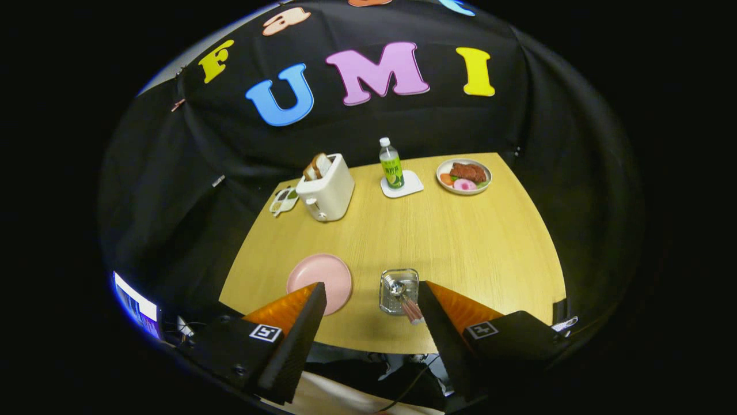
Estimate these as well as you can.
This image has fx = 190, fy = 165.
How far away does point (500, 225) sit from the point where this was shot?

That's 0.442m.

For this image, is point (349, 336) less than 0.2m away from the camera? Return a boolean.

false

